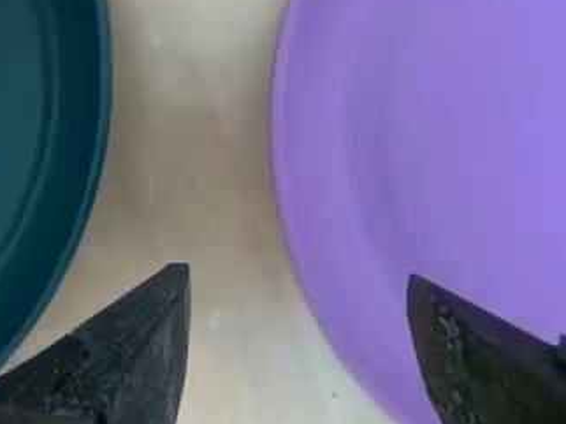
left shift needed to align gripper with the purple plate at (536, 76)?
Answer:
no
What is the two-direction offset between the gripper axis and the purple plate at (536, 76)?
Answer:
6.6 centimetres right / 3.1 centimetres up
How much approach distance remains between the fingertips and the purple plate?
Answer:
4.9 centimetres
